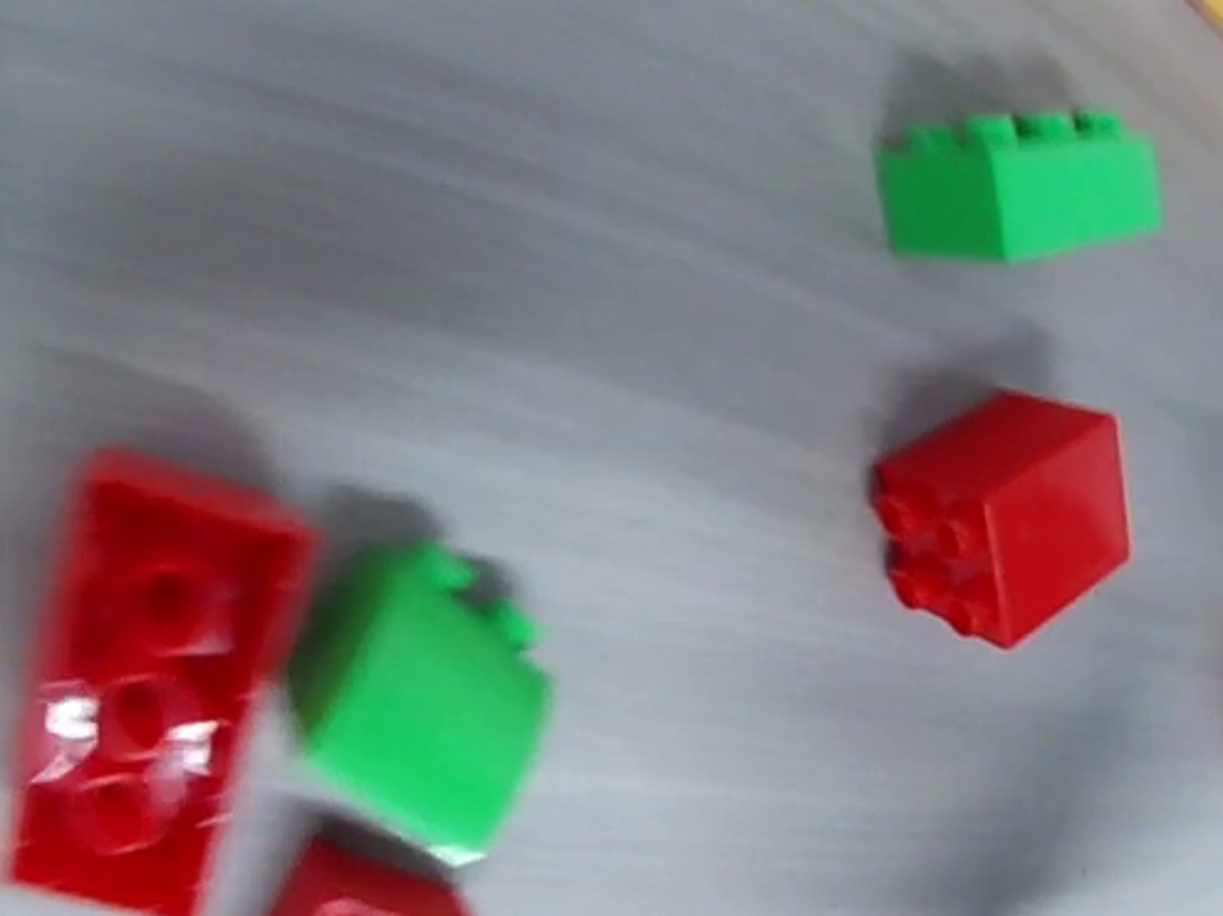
For the sloped green plastic brick seen at (414, 687), the width is 3.9 centimeters.
From the lens, the sloped green plastic brick seen at (414, 687) is about 14.0 centimeters away.
